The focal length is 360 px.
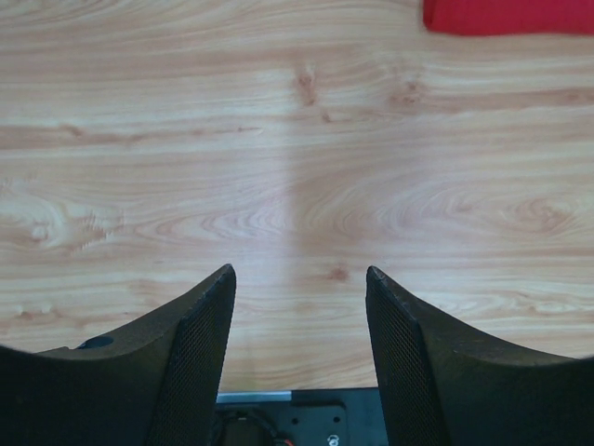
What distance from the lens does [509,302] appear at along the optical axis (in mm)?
335

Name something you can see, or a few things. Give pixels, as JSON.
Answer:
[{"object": "red t-shirt", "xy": [506, 14]}]

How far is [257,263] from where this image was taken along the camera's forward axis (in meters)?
0.338

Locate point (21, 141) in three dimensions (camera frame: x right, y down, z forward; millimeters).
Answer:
(-249, -73, 329)

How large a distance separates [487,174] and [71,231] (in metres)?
0.385

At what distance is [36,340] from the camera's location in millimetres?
356

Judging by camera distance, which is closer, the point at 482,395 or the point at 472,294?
the point at 482,395

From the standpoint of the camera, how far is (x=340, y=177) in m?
0.324

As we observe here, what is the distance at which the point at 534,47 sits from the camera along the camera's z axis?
0.303m

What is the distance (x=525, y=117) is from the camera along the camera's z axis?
12.25 inches

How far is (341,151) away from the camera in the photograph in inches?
12.62

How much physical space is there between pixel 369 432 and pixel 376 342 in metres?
0.289

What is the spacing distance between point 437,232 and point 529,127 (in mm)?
121

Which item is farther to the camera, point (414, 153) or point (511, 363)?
point (414, 153)

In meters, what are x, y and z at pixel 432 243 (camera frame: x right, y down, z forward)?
(0.124, 0.019, 0.330)

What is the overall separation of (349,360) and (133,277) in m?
0.222

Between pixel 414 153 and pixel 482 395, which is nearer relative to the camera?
pixel 482 395

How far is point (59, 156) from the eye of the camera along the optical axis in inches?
12.97
